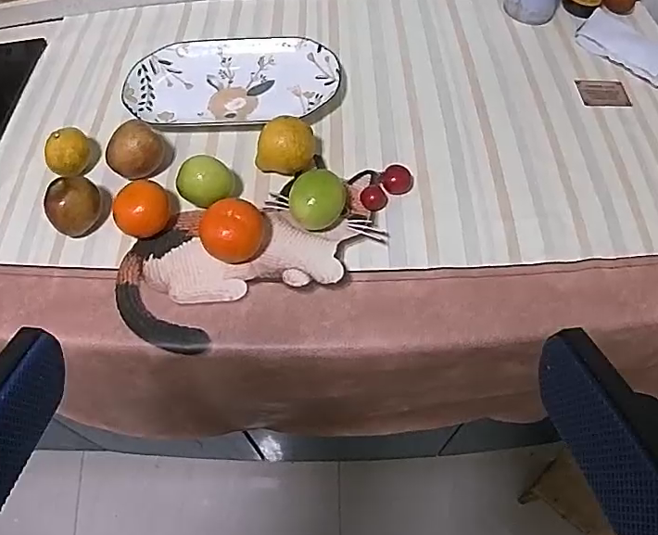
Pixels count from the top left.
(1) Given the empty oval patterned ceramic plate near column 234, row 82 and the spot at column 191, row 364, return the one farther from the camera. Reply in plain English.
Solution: Comparing the spot at column 191, row 364 and the empty oval patterned ceramic plate near column 234, row 82, the more distant object is the empty oval patterned ceramic plate near column 234, row 82.
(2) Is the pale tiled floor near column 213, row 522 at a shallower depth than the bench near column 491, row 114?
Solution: no
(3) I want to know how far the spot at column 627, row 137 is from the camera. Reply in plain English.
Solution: The distance from the camera to the spot at column 627, row 137 comes out to 642 mm.
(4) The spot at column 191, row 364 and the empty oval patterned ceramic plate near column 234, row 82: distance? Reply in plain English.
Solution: The distance from the spot at column 191, row 364 to the empty oval patterned ceramic plate near column 234, row 82 is 366 mm.
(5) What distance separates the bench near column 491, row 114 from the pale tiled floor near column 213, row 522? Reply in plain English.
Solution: The actual distance between the bench near column 491, row 114 and the pale tiled floor near column 213, row 522 is close to 990 mm.
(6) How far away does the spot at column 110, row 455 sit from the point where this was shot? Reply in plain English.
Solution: The photo places the spot at column 110, row 455 at a depth of 1207 mm.
